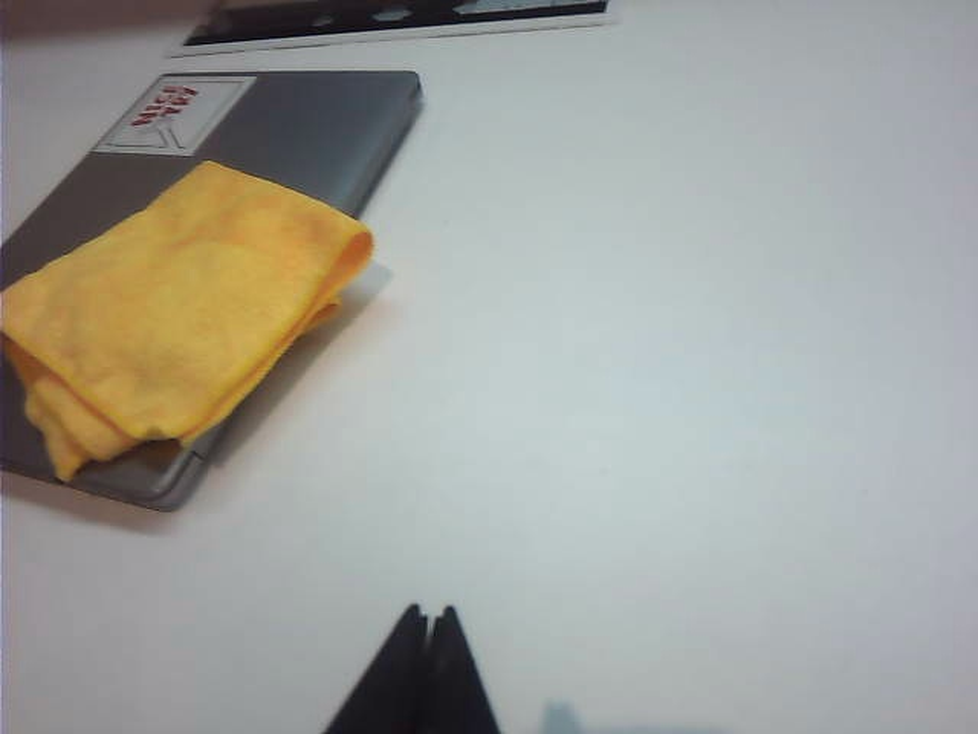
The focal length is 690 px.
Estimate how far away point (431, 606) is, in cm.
27.6
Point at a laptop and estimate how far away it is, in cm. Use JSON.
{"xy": [321, 133], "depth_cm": 45.0}
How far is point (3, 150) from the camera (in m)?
0.569
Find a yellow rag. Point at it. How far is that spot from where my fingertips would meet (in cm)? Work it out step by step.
Where the fingertips would meet: at (432, 635), depth: about 9.6 cm
Yellow rag: at (141, 335), depth: about 33.0 cm
Forward = object depth - fingertip depth = 33.0 - 9.6 = 23.4 cm
Right of the fingertips: about -15.9 cm
Down from the fingertips: about -5.1 cm
Distance = sqrt(forward^2 + right^2 + down^2) = sqrt(23.4^2 + (-15.9)^2 + (-5.1)^2) = 28.7 cm
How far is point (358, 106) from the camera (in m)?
0.461
